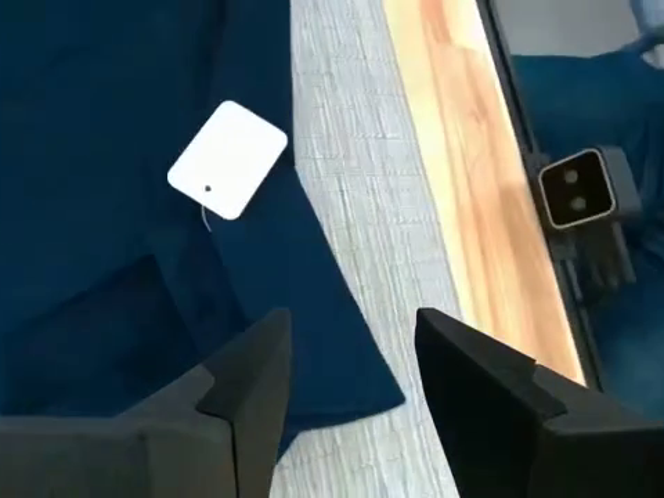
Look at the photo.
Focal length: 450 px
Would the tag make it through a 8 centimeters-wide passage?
yep
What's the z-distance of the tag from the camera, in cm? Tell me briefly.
Estimated at 21.3 centimeters.
